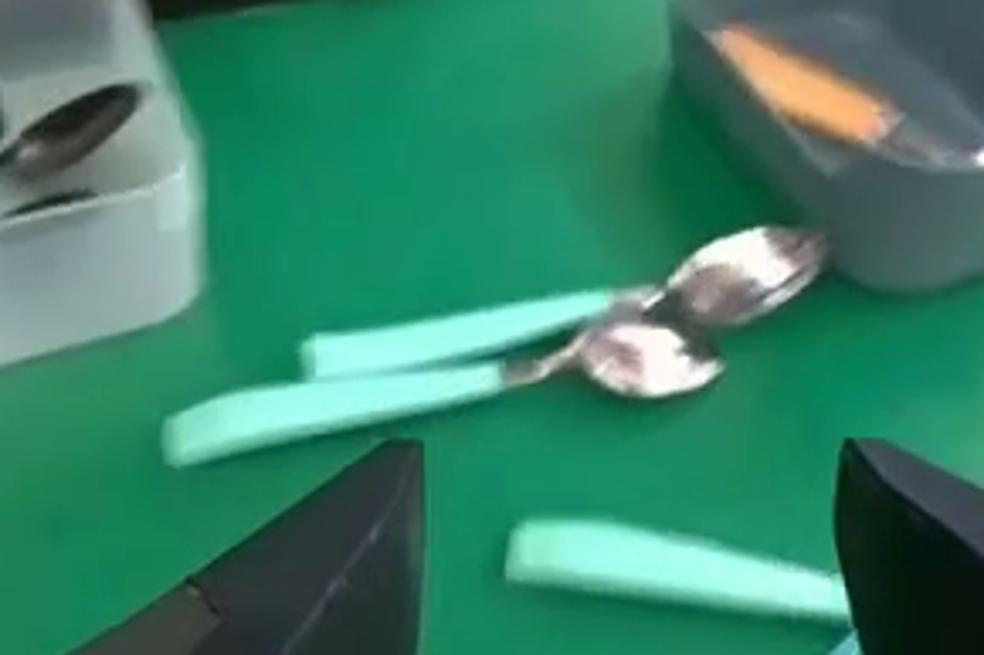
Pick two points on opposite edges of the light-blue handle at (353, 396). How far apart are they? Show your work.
Physical size ≈ 11.0 cm
Edges: (165, 439), (496, 365)
Size in the image = √((496 − 165)² + (439 − 365)²) = 339 px
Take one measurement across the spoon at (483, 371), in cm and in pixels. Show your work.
Physical size ≈ 18.0 cm
Edges: (176, 415), (697, 341)
Size in the image = √((697 − 176)² + (415 − 341)²) = 526 px
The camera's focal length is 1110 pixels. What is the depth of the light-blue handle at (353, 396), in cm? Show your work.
Distance = focal length × physical size / size in the image = 1110 × 11.0 / 339 = 36.0 cm
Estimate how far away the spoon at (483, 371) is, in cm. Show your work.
Distance = focal length × physical size / size in the image = 1110 × 18.0 / 526 = 38.0 cm
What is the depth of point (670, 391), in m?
0.384
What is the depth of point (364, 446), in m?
0.366
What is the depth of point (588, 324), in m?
0.398
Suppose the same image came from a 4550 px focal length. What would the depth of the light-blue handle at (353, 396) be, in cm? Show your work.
Distance = focal length × physical size / size in the image = 4550 × 11.0 / 339 = 147.6 cm
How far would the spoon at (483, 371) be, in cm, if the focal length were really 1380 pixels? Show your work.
Distance = focal length × physical size / size in the image = 1380 × 18.0 / 526 = 47.2 cm
